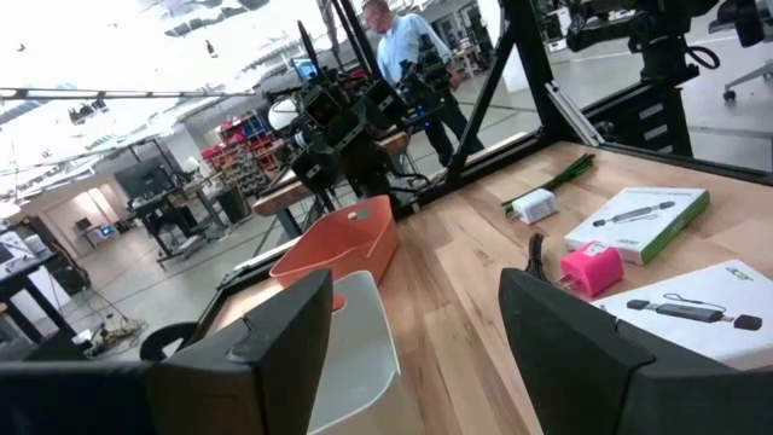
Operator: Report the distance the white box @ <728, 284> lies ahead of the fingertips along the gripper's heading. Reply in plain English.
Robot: Moving straight along its axis, the tool tip reaches the level of the white box @ <728, 284> after 6.0 inches.
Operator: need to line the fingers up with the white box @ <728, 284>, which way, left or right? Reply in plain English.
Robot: From the hand's current position, the white box @ <728, 284> is to the right.
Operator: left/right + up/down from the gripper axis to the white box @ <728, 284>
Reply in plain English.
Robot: The alignment correction needed for the white box @ <728, 284> in the end effector's frame is 9.3 inches right and 3.3 inches down.
